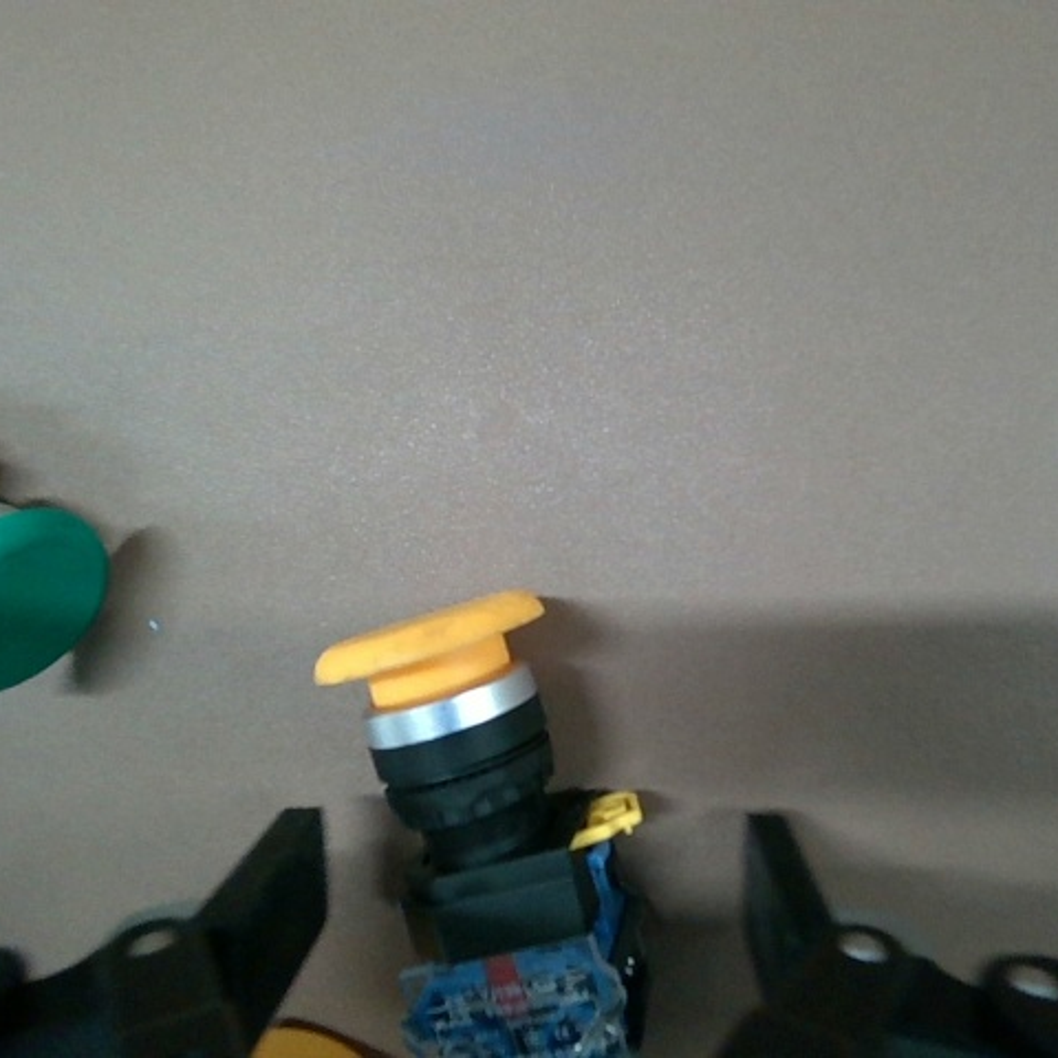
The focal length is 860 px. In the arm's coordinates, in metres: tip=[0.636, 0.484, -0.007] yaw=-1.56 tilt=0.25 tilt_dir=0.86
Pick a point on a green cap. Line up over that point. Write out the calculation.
Green cap: pixel (3, 600)
Spot straight below the gripper: (542, 842)
Error right in the picture: about -0.090 m
Error up in the picture: about 0.048 m
Picture right, in the arm's axes = (cos(yaw), sin(yaw)) = (cos(-1.56), sin(-1.56)) = (0.011, -1.000)
Picture up, in the arm's axes = (-sin(yaw), cos(yaw)) = (1.000, 0.011)
Move = error right * picture right + error up * picture up = -0.090 * (0.011, -1.000) + 0.048 * (1.000, 0.011) = (0.047, 0.091) m
New position = tip + move = (0.636, 0.484) + (0.047, 0.091) = (0.683, 0.575) m
Length of the move = sqrt(0.047^2 + 0.091^2) = 0.102 m
Lined up to begin with (within 0.02 m)? 0.102 >= 0.02, so no
